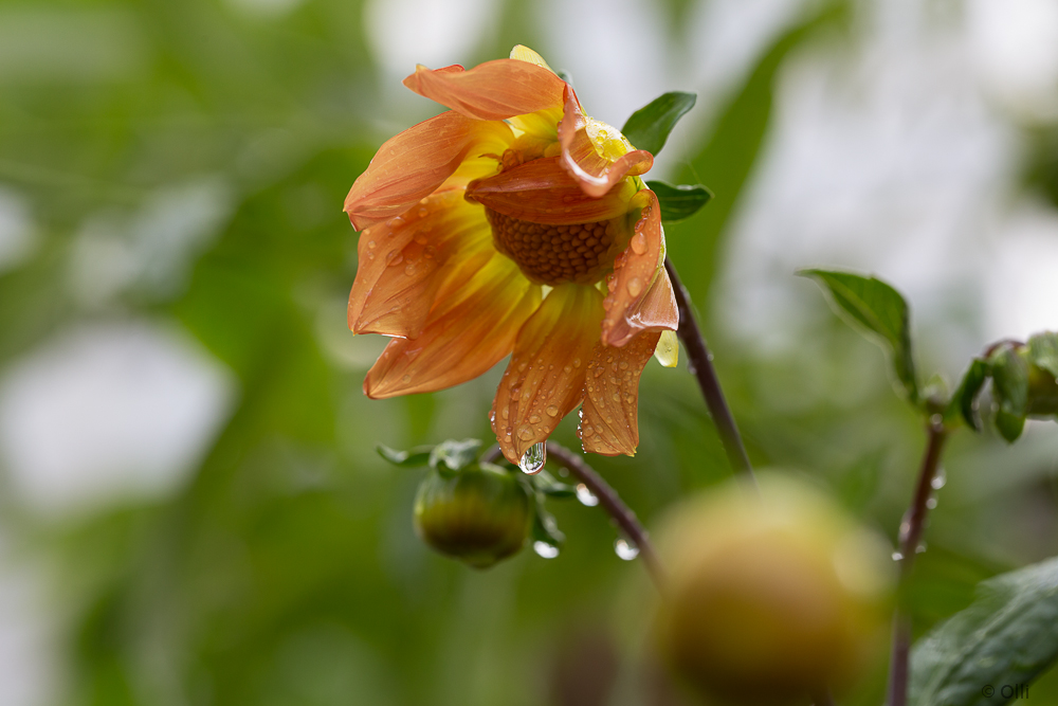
the blurred green leaf at column 874, row 317 depth from viewpoint = 194 millimeters
the yellow petal at column 459, row 333 width estimate = 14 millimeters
object length the flower center disc at column 557, row 248 = 21 millimeters
physical length of the orange petal at column 547, row 369 = 30 millimeters
the curved stem at column 707, row 378 - width = 3 millimeters
